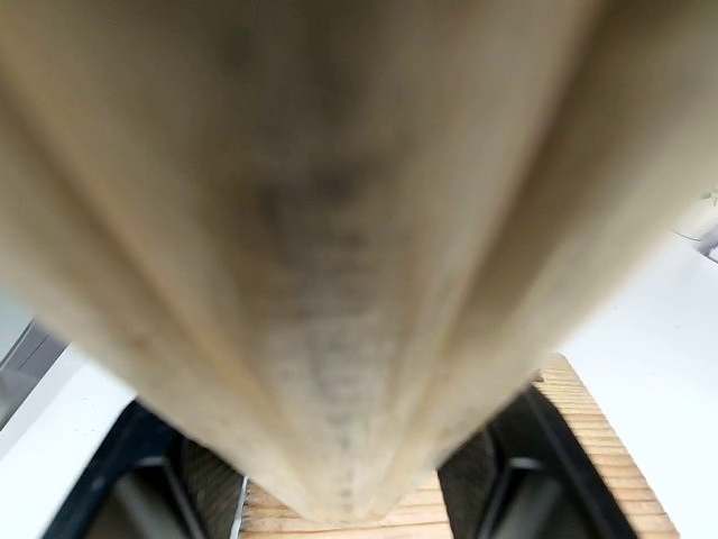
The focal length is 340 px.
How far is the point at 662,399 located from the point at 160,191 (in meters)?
0.37

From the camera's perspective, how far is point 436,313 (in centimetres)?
5.0

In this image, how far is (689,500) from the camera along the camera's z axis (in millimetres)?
210

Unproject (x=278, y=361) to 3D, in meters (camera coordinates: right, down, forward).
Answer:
(-0.012, 0.011, 0.053)

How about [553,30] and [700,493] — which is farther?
[700,493]

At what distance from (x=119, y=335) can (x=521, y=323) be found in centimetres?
6.6

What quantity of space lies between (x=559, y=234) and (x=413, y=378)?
31mm

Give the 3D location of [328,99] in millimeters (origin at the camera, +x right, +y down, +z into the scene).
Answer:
(-3, -26, 47)

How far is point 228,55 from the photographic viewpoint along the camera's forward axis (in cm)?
4.8

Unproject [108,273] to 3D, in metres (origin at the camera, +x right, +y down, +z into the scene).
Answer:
(-0.042, -0.003, 0.058)

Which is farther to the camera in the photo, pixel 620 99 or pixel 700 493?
pixel 700 493

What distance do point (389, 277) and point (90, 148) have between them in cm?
5.3

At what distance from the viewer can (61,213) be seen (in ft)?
0.20

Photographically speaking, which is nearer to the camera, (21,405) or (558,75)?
(558,75)

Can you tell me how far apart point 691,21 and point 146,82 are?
0.292 ft

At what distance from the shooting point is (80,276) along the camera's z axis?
0.06m

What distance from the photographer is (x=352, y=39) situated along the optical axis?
0.04m

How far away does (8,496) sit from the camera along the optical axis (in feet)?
0.52

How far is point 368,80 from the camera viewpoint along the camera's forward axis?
45mm

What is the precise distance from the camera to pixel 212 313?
0.05 metres

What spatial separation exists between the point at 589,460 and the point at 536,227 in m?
0.04
